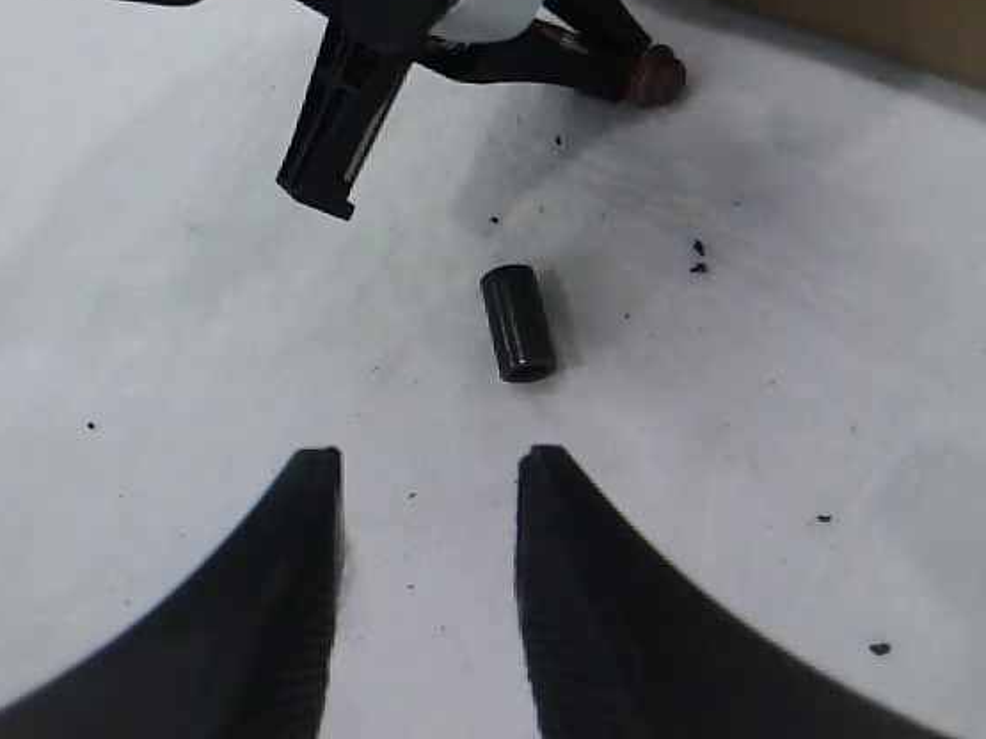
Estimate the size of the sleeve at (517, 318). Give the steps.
True span ≈ 3.8 cm
Endpoints: (506, 265), (530, 381)
Span in pixels = √((530 - 506)² + (381 - 265)²) = 118 px
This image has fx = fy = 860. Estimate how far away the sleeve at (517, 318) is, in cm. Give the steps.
Distance from the camera = focal length × true span / span in pixels = 860 × 3.8 / 118 = 27.7 cm
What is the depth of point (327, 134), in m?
0.22
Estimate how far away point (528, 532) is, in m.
0.11
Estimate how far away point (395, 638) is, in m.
0.26
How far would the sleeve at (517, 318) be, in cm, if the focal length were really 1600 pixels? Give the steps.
Distance from the camera = focal length × true span / span in pixels = 1600 × 3.8 / 118 = 51.5 cm
